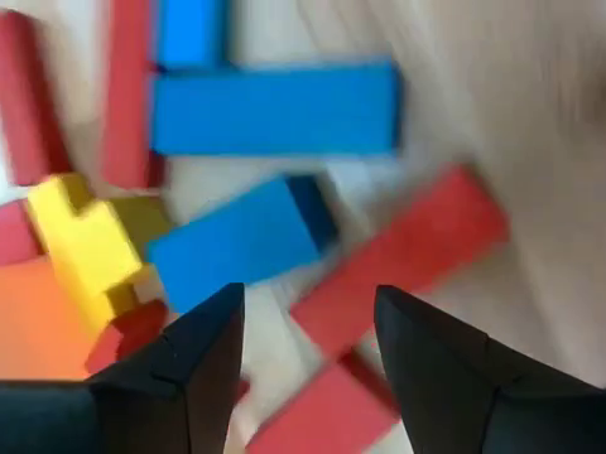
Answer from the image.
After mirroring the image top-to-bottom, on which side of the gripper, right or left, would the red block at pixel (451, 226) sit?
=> Right.
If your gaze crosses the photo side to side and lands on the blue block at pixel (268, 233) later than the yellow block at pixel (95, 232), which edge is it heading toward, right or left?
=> Right.
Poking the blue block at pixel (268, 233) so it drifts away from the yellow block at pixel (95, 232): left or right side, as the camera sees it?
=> Left.
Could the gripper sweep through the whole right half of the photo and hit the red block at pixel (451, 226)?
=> Yes.
